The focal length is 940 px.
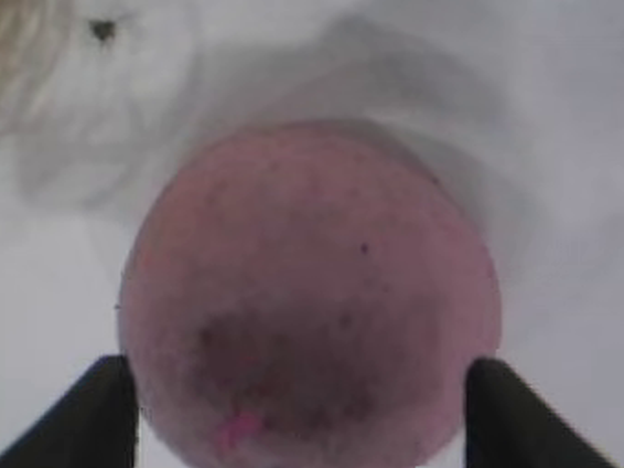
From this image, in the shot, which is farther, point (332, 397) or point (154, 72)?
point (154, 72)

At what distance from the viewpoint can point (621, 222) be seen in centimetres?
16.1

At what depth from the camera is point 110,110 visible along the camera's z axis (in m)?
0.17

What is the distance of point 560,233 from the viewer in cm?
16.4

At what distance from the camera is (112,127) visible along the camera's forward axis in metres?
0.17

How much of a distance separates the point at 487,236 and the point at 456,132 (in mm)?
20

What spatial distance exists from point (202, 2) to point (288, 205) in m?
0.04

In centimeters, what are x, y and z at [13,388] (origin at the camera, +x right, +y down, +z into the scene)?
(-6.4, 3.3, 20.5)

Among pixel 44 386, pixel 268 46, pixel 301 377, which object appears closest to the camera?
pixel 301 377

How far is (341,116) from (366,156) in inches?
0.62

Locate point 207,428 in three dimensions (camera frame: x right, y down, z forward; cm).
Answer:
(-1.5, 2.7, 13.4)

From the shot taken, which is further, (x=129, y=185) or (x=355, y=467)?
(x=129, y=185)

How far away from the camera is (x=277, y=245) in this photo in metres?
0.13

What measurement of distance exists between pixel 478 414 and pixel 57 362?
0.372ft

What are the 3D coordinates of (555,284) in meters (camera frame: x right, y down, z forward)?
(0.043, 0.009, 0.168)

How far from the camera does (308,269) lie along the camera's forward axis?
131mm

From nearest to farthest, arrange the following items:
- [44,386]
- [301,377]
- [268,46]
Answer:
[301,377]
[268,46]
[44,386]

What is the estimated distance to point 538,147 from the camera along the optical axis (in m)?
0.16

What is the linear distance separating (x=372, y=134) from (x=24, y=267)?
7.8cm

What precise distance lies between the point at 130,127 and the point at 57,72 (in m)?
0.02

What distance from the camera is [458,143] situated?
0.16 metres

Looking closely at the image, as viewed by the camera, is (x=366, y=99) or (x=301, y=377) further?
(x=366, y=99)

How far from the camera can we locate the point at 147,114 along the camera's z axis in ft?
0.56
